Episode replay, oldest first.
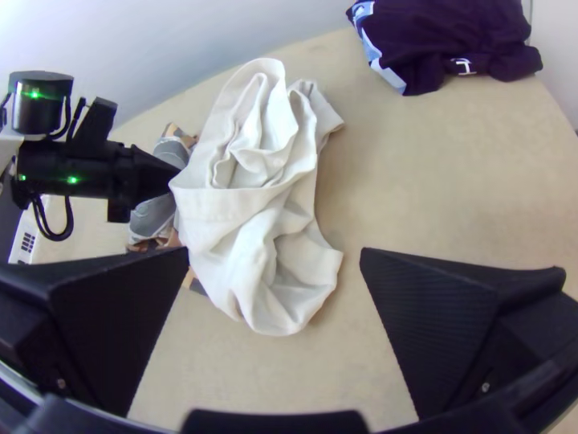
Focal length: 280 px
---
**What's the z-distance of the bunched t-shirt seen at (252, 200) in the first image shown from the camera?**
22.4 cm

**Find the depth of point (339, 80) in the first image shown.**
34.8 cm

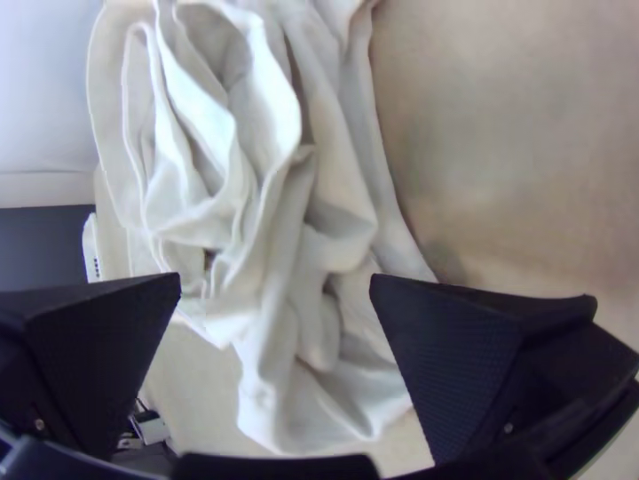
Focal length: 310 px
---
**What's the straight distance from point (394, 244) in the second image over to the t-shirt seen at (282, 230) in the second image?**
5.4 cm

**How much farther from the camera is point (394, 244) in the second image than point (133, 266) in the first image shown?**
7.0 cm

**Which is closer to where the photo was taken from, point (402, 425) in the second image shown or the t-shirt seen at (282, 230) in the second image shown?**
The t-shirt seen at (282, 230) in the second image shown

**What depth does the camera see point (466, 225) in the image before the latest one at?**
21.7 cm

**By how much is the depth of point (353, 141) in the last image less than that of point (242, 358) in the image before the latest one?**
10.7 cm

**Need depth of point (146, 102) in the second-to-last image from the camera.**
68.0 cm

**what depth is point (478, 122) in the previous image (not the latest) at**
24.3 cm

